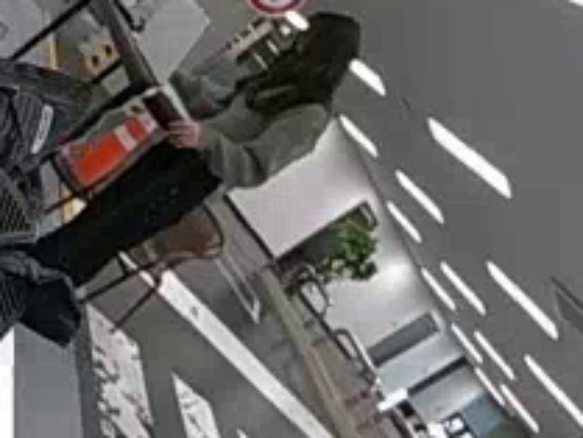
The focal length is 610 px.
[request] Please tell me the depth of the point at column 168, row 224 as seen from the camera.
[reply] roughly 2108 millimetres
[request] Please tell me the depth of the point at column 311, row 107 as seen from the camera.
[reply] roughly 2060 millimetres
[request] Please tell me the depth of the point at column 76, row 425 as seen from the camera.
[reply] roughly 2124 millimetres
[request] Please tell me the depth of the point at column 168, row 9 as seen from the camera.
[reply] roughly 1878 millimetres
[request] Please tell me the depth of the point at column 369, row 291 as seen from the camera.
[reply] roughly 7869 millimetres
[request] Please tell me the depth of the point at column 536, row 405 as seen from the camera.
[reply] roughly 7262 millimetres
